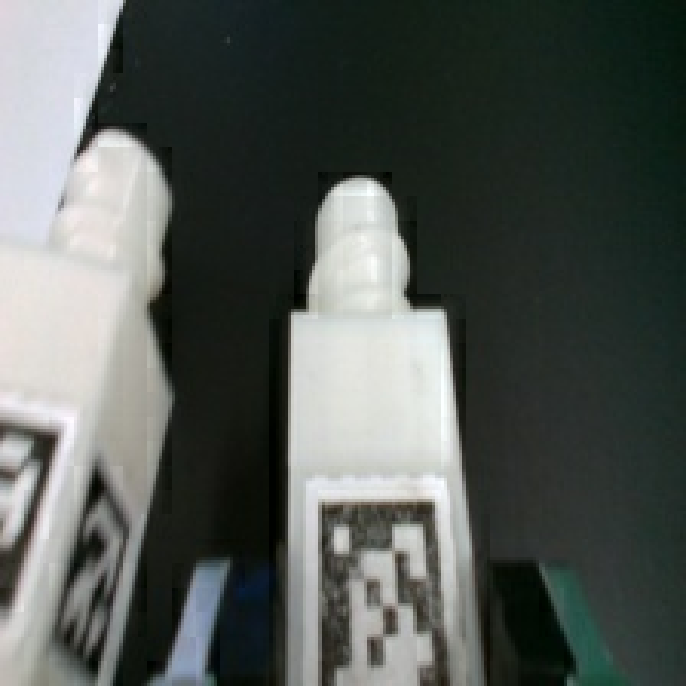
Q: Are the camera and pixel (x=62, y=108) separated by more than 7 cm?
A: yes
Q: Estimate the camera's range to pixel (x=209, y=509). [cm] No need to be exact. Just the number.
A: 11
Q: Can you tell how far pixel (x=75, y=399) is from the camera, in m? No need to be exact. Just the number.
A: 0.09
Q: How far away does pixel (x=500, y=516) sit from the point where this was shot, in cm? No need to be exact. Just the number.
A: 12
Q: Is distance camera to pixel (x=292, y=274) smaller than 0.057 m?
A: no
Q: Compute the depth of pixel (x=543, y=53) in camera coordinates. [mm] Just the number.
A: 174
